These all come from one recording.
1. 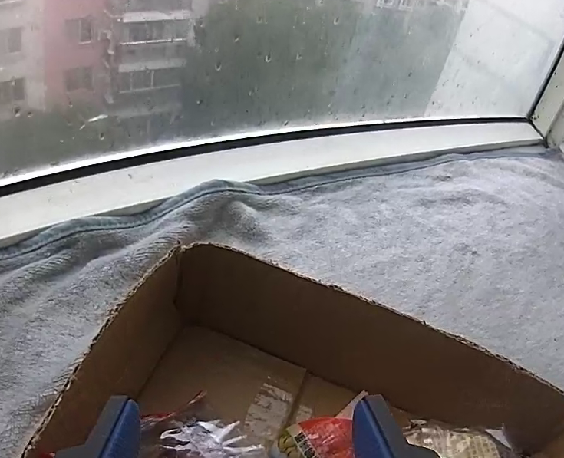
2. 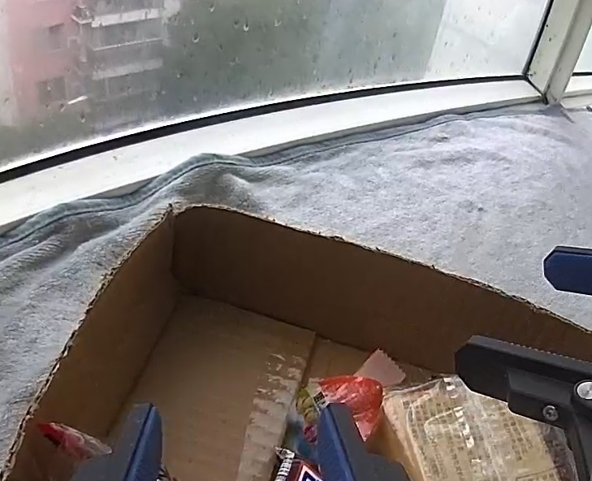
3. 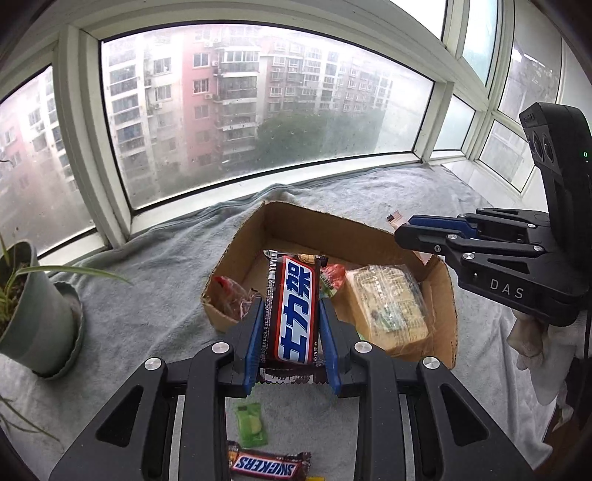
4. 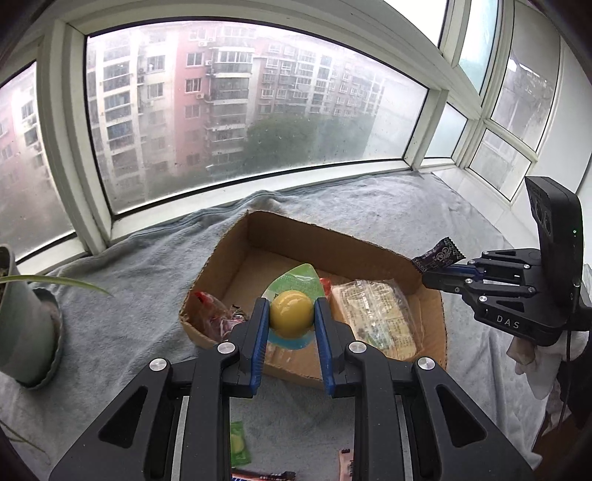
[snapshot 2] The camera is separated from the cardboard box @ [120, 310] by 20.7cm.
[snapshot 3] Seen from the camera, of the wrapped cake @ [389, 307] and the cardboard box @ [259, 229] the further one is the cardboard box.
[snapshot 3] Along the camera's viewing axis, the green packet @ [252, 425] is 15.9cm out.
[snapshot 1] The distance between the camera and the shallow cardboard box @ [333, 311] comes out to 24.1cm.
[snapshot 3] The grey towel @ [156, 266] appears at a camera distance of 27.0cm.
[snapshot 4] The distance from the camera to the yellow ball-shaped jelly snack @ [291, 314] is 10.8cm.
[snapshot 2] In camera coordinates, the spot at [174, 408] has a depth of 22.0cm.
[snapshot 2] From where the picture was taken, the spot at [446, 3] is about 48.3cm away.
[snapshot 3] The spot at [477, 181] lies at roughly 72.2cm from the camera.
